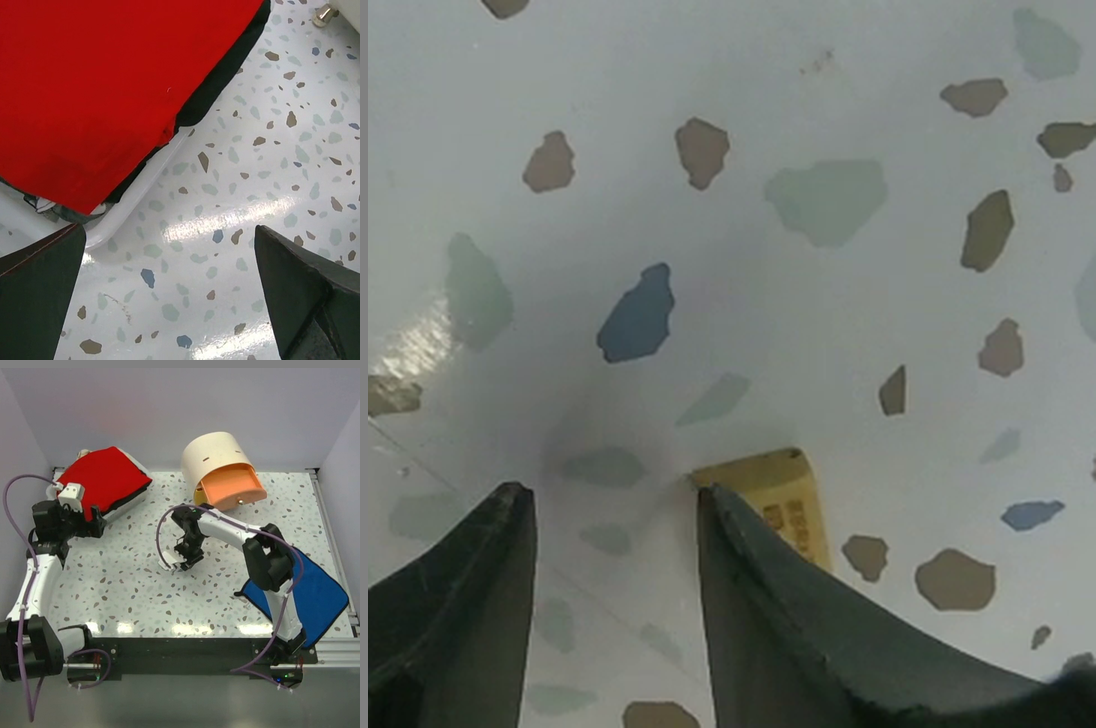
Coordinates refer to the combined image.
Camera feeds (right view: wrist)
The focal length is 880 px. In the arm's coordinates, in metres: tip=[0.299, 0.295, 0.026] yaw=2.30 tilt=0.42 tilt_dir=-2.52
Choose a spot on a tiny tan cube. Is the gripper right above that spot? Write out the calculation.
Tiny tan cube: pixel (781, 492)
Where the gripper would land: (608, 452)
Offset right in the picture ≈ 0.031 m
Offset up in the picture ≈ -0.002 m
Picture right, in the arm's axes = (cos(yaw), sin(yaw)) = (cos(2.30), sin(2.30)) = (-0.666, 0.746)
Picture up, in the arm's axes = (-sin(yaw), cos(yaw)) = (-0.746, -0.666)
Move = offset right × picture right + offset up × picture up = 0.031 × (-0.666, 0.746) + (-0.002) × (-0.746, -0.666) = (-0.019, 0.024) m
Goal = tip + move = (0.299, 0.295) + (-0.019, 0.024) = (0.280, 0.319) m
Distance to move = √((-0.019)² + 0.024²) = 0.031 m
Lined up (within 0.02 m)? 0.031 ≥ 0.02, so no
